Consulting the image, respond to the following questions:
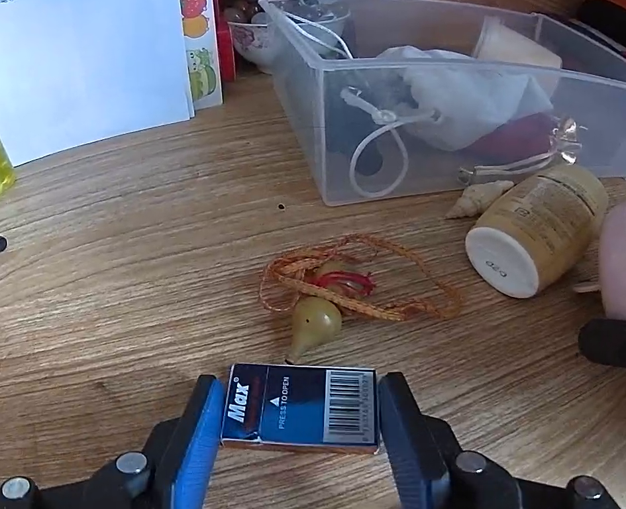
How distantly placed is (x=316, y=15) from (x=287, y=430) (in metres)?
0.270

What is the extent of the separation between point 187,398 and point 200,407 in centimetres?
3.2

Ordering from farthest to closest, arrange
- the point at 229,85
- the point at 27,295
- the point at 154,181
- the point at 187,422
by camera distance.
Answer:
the point at 229,85 → the point at 154,181 → the point at 27,295 → the point at 187,422

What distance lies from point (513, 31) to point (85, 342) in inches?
12.88

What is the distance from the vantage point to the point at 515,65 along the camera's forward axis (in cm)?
15.1

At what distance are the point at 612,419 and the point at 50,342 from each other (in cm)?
22.0

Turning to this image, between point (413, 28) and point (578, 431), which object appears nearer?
point (578, 431)

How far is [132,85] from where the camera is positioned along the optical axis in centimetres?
23.3

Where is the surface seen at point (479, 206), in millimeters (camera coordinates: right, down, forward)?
(80, -24, 183)

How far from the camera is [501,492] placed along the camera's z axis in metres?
0.062

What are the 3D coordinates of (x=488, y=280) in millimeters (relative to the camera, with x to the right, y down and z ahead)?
(72, 10, 157)

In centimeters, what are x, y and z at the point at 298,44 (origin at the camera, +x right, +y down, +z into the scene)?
(-0.6, -8.8, 15.4)

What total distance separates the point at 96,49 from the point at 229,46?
0.092 meters

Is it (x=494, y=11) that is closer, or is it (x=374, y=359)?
(x=374, y=359)

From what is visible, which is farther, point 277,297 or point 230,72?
point 230,72

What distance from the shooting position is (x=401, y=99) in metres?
0.156

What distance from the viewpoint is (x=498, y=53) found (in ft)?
0.775

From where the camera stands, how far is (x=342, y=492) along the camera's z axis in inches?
4.03

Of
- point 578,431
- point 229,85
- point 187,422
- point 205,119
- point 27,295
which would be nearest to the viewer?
point 187,422

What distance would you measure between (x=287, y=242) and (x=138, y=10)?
0.178 m

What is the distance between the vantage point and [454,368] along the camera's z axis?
13.2 centimetres

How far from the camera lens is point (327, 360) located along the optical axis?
134 mm

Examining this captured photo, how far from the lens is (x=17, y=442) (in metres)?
0.104
